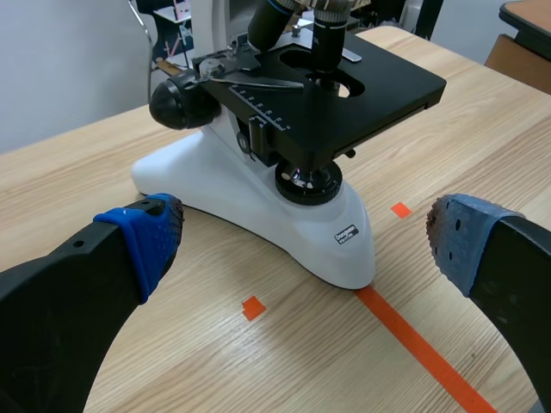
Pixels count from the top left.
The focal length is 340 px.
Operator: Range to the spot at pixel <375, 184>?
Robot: Depth: 438 mm.
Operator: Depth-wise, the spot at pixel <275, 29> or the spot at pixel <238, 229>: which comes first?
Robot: The spot at pixel <275, 29> is nearer.
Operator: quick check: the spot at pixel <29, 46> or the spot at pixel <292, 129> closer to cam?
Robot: The spot at pixel <292, 129>, I think.
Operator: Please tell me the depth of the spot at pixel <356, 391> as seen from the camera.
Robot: The camera is 281 mm from the spot at pixel <356, 391>.
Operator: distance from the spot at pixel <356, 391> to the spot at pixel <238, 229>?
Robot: Around 201 mm.
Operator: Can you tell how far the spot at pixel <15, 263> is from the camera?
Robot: Approximately 352 mm.
